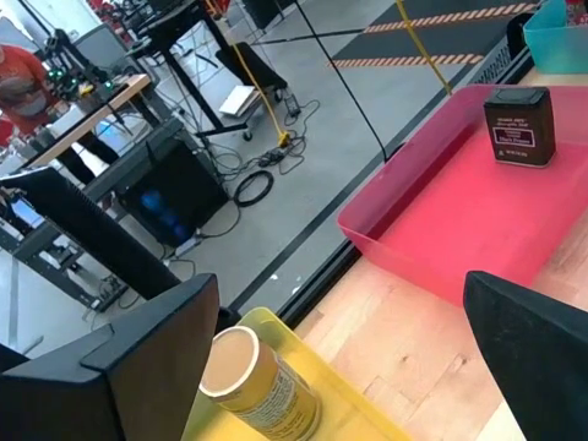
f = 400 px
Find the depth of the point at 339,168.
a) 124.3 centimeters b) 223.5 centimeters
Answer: b) 223.5 centimeters
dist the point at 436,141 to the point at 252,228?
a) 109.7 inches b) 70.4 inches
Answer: b) 70.4 inches
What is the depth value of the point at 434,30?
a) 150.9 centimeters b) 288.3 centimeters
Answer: b) 288.3 centimeters
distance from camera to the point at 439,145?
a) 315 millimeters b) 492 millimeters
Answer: b) 492 millimeters
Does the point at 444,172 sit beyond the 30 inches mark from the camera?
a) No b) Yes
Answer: a) No
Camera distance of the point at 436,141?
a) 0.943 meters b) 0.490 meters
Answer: b) 0.490 meters
